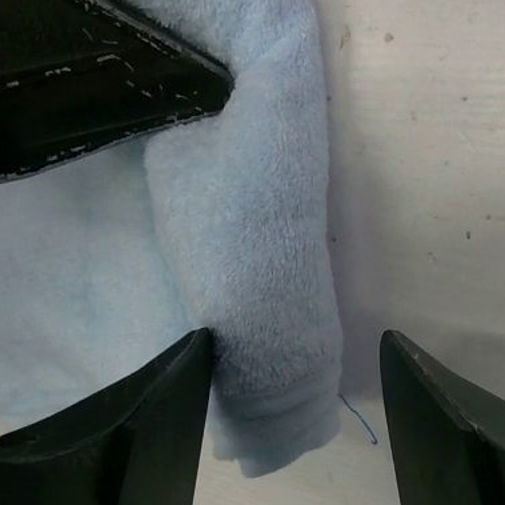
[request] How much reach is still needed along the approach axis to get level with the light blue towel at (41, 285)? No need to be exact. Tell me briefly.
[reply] 6 cm along the approach axis.
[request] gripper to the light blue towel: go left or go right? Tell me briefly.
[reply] Easy: left.
